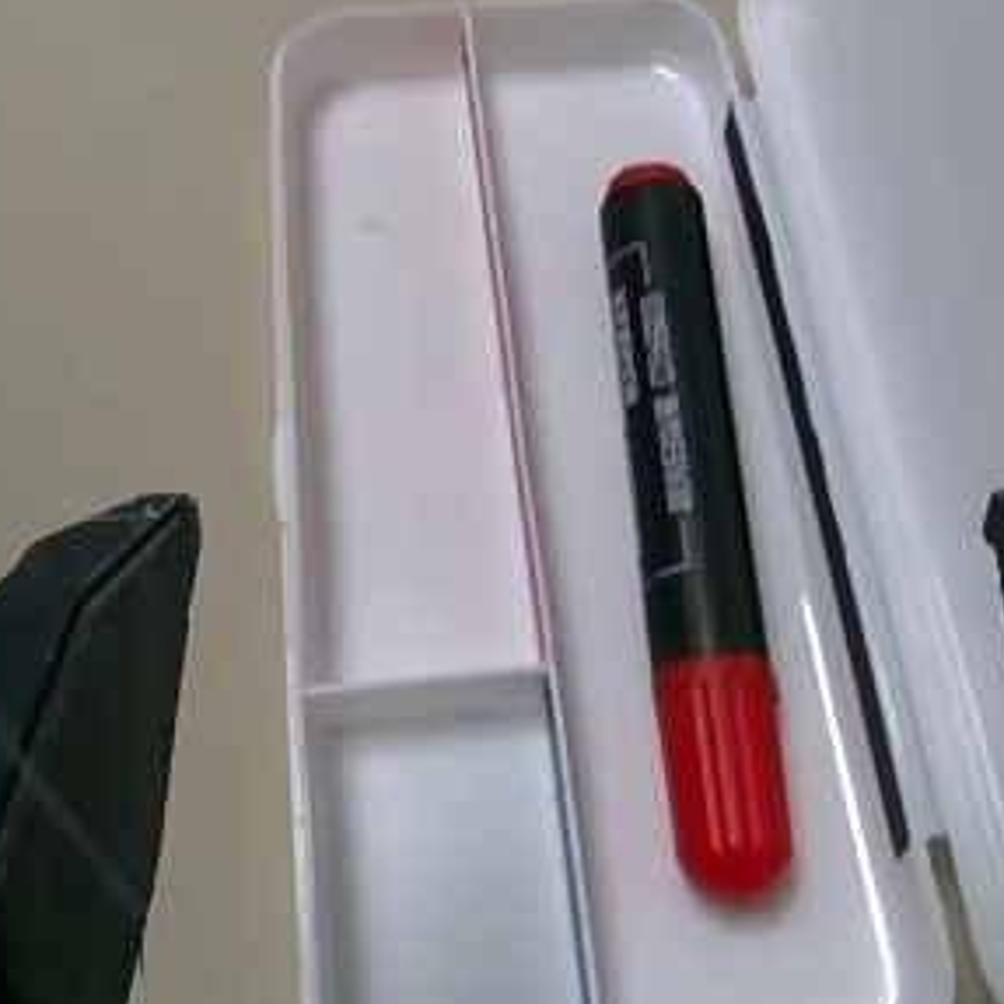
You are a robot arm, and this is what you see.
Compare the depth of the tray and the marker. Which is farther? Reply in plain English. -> Between the marker and the tray, the one that lies farther from the camera is the tray.
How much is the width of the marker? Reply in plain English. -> To fit around the marker, the fingers should spread 1.6 centimeters.
